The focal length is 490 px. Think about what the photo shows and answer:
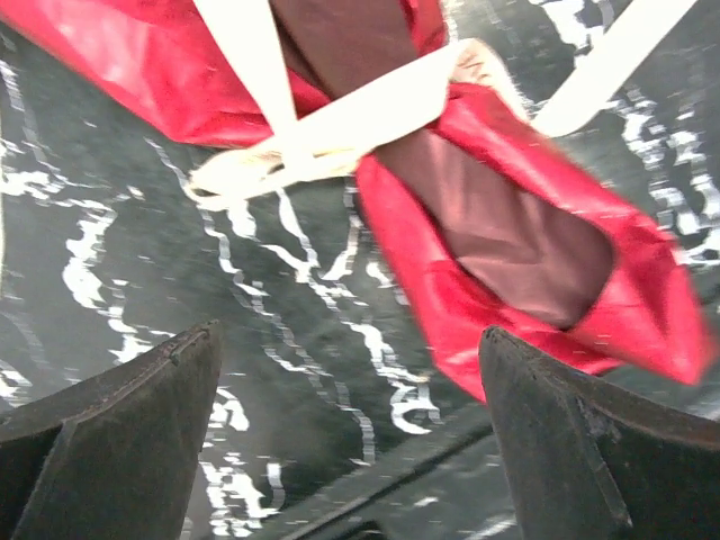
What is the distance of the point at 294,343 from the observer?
0.31 metres

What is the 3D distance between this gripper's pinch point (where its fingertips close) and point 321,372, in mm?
176

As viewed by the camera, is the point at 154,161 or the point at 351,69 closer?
the point at 351,69

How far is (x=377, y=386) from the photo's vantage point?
1.054ft

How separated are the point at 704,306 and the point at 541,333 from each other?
16.9cm

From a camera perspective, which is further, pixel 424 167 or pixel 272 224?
pixel 272 224

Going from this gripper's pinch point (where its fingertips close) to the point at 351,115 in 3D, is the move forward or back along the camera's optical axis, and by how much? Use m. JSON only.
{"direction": "forward", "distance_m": 0.063}

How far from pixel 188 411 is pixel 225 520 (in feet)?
0.87

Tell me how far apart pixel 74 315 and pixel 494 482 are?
0.998ft

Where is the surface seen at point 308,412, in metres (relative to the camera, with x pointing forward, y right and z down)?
(0.323, -0.034, 0.095)

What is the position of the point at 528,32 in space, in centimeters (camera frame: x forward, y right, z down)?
(27.6, 9.5, -13.5)

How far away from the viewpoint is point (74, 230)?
11.31 inches

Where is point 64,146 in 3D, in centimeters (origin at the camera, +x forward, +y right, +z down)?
(27.6, -17.0, -7.1)

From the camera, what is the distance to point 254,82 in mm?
196

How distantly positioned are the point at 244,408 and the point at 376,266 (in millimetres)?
129

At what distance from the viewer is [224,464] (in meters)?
0.33

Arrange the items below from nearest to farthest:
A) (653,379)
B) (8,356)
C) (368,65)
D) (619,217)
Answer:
(368,65) < (619,217) < (8,356) < (653,379)

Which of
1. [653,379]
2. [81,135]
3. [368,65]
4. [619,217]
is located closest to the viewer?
[368,65]

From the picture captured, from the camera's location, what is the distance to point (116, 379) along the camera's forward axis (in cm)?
9.6

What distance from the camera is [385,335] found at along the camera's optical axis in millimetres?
313

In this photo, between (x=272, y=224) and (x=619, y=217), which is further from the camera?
(x=272, y=224)

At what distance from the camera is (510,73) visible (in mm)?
280

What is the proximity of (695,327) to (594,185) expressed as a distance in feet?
0.26

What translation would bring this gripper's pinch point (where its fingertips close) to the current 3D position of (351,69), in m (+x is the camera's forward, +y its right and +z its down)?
(0.051, 0.000, -0.102)

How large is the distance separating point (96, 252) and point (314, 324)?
0.14 meters

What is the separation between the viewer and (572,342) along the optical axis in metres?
0.23

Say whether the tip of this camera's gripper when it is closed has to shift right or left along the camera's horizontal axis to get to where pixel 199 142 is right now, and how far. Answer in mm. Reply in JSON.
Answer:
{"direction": "left", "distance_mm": 77}
